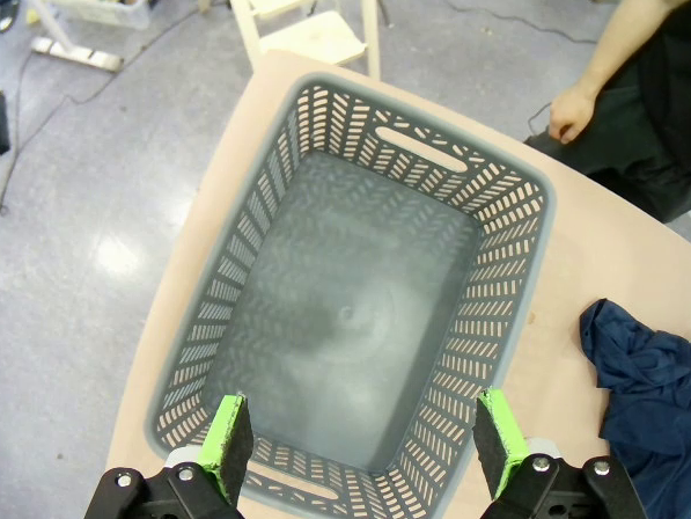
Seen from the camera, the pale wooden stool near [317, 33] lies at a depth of 1.193 meters.
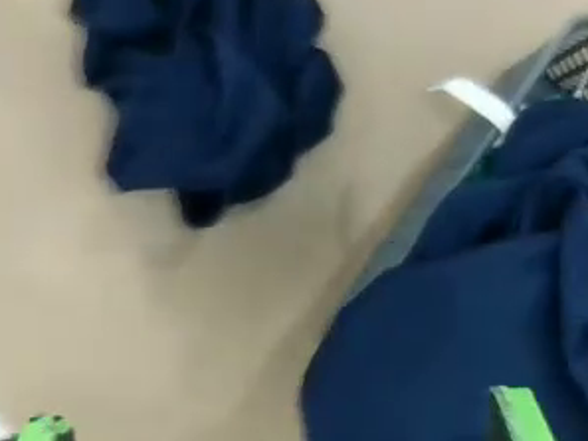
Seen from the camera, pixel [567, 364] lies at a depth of 0.318 meters.
